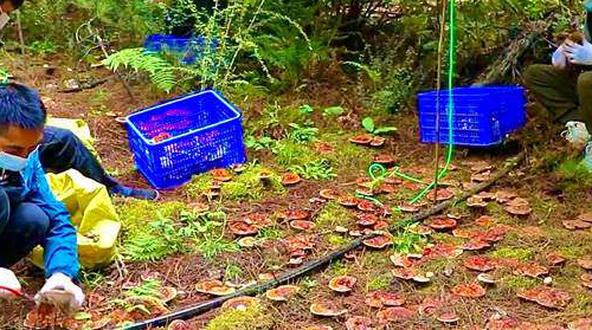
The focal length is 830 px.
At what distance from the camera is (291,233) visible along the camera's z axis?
518cm

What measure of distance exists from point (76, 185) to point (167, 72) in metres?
2.39

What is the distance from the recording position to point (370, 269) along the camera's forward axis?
471 cm

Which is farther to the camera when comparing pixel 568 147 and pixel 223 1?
pixel 223 1

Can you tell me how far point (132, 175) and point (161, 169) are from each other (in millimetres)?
471

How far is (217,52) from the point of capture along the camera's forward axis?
7.20 meters

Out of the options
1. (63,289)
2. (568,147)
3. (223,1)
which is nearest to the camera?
(63,289)

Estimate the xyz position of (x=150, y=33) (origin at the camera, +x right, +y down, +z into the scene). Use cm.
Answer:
(-144, -131, 852)

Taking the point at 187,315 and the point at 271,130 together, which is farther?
the point at 271,130

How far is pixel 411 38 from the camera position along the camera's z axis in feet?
25.9

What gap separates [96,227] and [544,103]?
3743 millimetres

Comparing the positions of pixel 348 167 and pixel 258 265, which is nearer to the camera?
pixel 258 265

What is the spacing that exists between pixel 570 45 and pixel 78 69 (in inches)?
194

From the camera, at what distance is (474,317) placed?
4.11 metres

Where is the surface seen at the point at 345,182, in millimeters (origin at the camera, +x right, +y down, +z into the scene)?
(364, 132, 6070)

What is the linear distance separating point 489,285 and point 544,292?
30 centimetres

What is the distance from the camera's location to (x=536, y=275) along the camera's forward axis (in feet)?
14.8

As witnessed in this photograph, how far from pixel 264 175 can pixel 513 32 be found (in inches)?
113

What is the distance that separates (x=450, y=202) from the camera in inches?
219

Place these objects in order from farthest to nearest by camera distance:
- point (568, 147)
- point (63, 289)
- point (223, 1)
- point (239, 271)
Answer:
1. point (223, 1)
2. point (568, 147)
3. point (239, 271)
4. point (63, 289)

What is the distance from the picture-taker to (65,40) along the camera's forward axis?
9.26 metres

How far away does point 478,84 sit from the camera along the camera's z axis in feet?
23.5

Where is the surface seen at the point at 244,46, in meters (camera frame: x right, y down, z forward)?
(-0.43, -0.99, 7.09)
